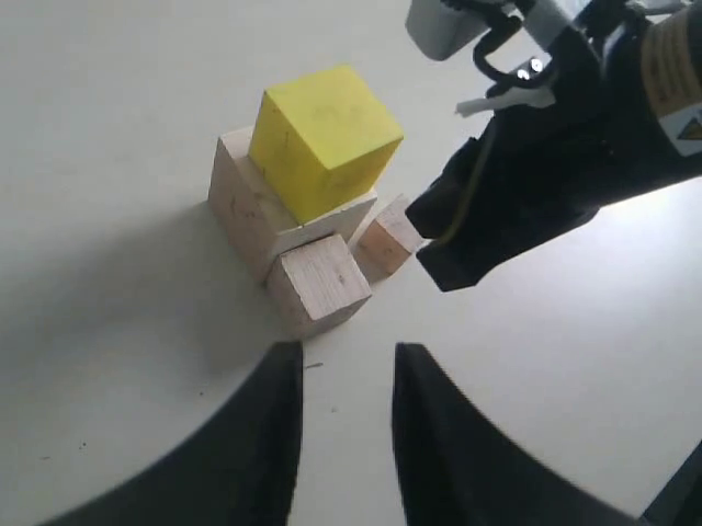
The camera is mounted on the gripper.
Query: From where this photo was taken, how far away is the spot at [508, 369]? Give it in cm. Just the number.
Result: 42.9
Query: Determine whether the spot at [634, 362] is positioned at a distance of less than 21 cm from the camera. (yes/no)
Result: no
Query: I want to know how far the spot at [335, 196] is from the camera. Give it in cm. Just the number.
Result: 32.9
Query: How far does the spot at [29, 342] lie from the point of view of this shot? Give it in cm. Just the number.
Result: 33.2
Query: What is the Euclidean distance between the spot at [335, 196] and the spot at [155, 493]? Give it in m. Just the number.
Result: 0.272
